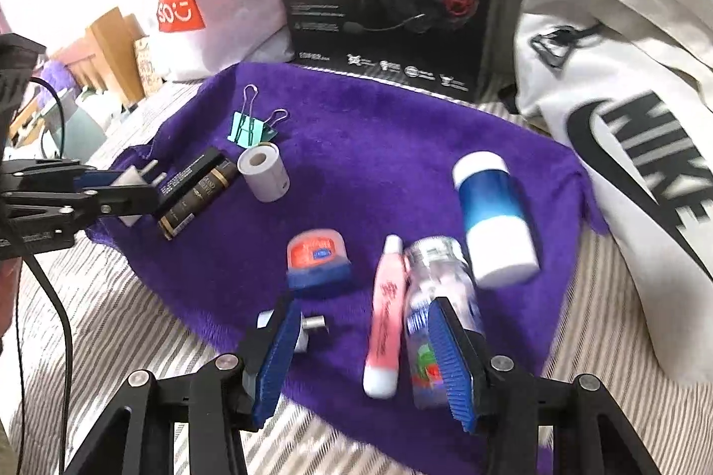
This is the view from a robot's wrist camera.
Question: Does the blue-and-white bottle need to move down or up in the image so that it reaches the pink tube?
Answer: Down.

Question: Given that the blue-and-white bottle won't move, must the pink tube go left or right to reach it?
Answer: Right.

Question: The blue-and-white bottle is fixed in place; which horizontal direction should the red-lidded blue tin at (317, 260) be shifted to reach it?
Answer: Right.

Question: Please say whether the red-lidded blue tin at (317, 260) is too wide for gripper fingers that open to 20 millimeters.
Answer: Yes.

